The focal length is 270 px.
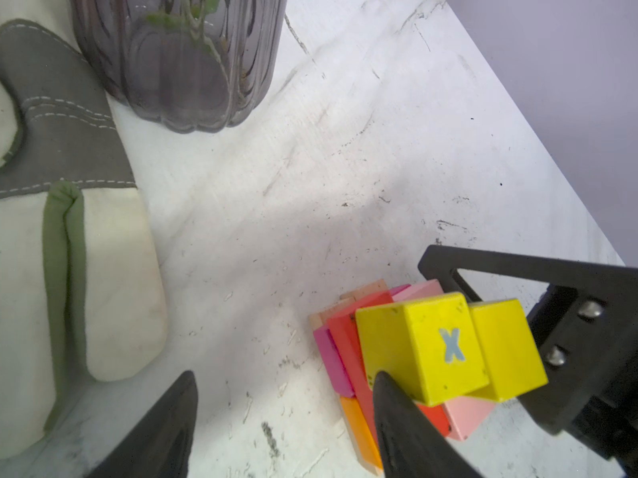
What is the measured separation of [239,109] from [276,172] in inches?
1.63

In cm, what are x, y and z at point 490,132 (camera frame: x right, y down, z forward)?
(18.4, -10.9, 31.6)

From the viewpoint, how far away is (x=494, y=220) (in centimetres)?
26.7

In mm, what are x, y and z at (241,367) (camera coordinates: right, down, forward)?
(-39, 59, 130)

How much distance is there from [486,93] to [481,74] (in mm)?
31

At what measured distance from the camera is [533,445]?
0.204 m

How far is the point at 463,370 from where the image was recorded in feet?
0.312

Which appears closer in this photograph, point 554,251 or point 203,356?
point 203,356

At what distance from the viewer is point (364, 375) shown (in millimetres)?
112

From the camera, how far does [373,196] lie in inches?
8.15

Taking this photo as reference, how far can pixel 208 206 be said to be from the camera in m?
0.146

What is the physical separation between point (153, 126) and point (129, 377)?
12.2 centimetres

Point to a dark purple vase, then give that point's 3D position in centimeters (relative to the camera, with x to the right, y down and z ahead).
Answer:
(182, 62), at (-6.2, -7.5, 11.4)

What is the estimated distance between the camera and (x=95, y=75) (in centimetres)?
12.7

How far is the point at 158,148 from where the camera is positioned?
142 mm

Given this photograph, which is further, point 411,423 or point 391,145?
point 391,145

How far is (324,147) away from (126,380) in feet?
0.568

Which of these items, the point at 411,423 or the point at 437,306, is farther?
the point at 437,306
